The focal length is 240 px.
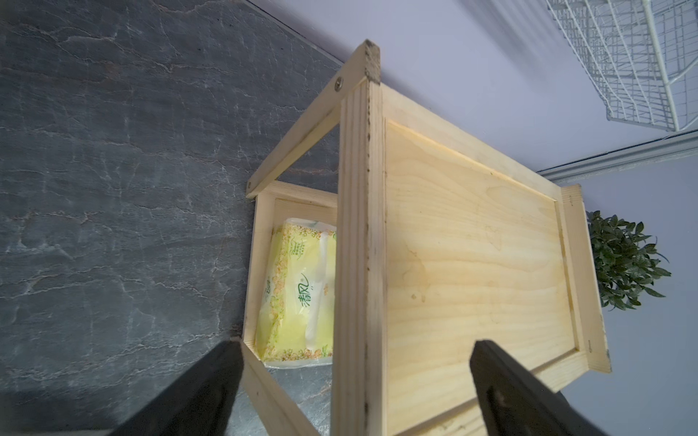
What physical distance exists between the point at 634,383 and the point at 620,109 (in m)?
0.596

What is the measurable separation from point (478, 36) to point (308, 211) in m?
0.364

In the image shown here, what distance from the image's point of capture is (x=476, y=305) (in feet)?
0.516

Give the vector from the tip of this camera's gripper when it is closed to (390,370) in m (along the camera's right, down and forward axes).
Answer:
(0.017, 0.015, 0.014)

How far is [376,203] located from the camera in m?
0.100

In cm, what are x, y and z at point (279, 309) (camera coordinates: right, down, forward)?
(-7.0, 8.5, 23.4)

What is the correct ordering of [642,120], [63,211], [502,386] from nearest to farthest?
1. [502,386]
2. [63,211]
3. [642,120]

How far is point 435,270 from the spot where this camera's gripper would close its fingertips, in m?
0.068

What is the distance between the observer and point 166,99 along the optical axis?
0.843 feet

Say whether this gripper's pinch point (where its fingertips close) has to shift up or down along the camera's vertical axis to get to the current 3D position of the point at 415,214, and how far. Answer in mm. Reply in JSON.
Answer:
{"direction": "up", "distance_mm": 50}

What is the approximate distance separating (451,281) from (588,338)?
0.215 m

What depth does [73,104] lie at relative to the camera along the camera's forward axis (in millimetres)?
216

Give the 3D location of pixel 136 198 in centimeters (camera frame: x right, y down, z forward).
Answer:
(-20.4, -1.5, 23.2)

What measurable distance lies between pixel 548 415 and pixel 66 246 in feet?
1.044

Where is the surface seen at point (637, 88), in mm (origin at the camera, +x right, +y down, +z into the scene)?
(282, -117, 241)

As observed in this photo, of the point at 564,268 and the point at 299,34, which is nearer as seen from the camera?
the point at 564,268

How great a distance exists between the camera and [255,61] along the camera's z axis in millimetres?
319

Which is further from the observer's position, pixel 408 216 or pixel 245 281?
pixel 245 281

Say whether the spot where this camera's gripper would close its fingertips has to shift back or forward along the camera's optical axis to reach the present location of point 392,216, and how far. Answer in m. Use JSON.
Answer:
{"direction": "forward", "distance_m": 0.029}

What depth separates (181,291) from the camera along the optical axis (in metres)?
0.241

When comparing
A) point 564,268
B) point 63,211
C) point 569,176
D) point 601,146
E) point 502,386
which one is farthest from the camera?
point 569,176

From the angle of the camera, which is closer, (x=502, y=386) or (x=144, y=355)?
(x=502, y=386)

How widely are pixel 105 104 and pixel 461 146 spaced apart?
31.6 centimetres

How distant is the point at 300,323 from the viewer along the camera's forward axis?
24.3cm

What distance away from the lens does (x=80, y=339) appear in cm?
19.9

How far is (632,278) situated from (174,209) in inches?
30.85

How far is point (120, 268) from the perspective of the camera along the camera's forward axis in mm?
218
